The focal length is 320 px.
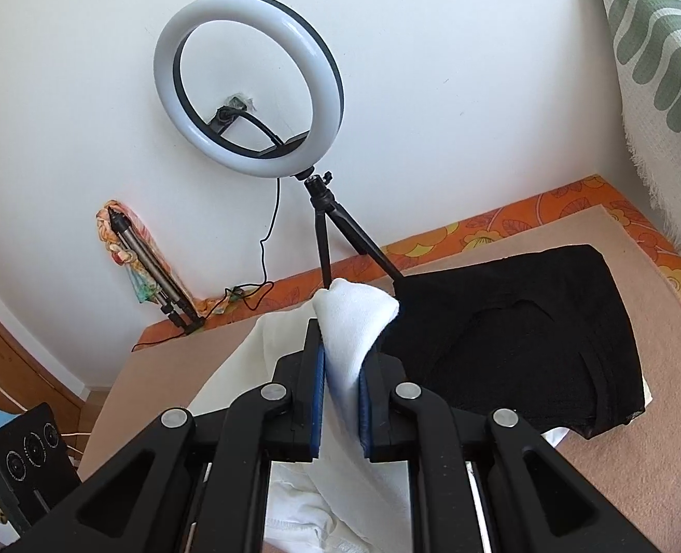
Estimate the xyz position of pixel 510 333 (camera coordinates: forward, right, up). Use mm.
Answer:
(263, 155, -54)

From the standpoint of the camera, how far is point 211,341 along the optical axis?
62.6cm

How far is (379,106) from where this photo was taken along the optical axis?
437 mm

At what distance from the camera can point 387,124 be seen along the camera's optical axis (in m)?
0.456

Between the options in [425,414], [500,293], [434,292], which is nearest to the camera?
[425,414]

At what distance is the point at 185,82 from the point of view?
1.338 ft

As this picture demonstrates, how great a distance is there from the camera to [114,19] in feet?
1.022

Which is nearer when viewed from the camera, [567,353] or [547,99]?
[567,353]

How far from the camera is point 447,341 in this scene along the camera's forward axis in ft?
0.956

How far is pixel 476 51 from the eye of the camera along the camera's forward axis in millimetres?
359

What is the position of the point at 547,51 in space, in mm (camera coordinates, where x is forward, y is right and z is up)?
(332, 333, 343)

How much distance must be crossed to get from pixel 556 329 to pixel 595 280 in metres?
0.071

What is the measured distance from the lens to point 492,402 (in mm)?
244

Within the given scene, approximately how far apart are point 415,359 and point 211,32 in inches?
20.48

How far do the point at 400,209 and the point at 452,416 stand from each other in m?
0.512

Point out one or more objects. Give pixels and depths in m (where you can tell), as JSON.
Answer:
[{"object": "ring light", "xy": [248, 86]}, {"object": "folded tripod", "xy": [155, 278], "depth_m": 0.634}, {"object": "garment", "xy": [331, 507]}]

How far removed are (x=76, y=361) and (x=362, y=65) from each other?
180.0 cm

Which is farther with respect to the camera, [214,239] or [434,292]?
[214,239]
